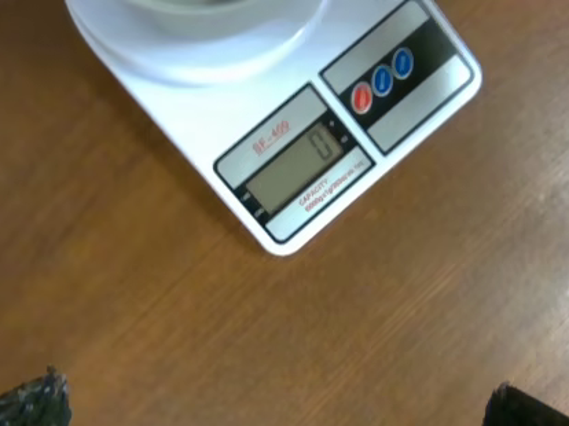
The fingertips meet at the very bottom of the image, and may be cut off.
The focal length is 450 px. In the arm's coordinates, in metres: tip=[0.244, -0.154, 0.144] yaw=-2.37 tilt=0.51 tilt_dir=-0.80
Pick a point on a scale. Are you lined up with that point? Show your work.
Scale: at (297, 91)
Going straight down, the gripper lands at: (281, 325)
Offset right in the picture: about 0.007 m
Offset up in the picture: about 0.123 m
Picture right, in the arm's axes = (cos(yaw), sin(yaw)) = (cos(-2.37), sin(-2.37)) = (-0.717, -0.697)
Picture up, in the arm's axes = (-sin(yaw), cos(yaw)) = (0.697, -0.717)
Move = offset right * picture right + offset up * picture up = 0.007 * (-0.717, -0.697) + 0.123 * (0.697, -0.717) = (0.081, -0.093) m
Target = tip + move = (0.244, -0.154) + (0.081, -0.093) = (0.325, -0.247) m
Distance to move = sqrt(0.081^2 + (-0.093)^2) = 0.123 m
Lined up (within 0.02 m)? 0.123 >= 0.02, so no
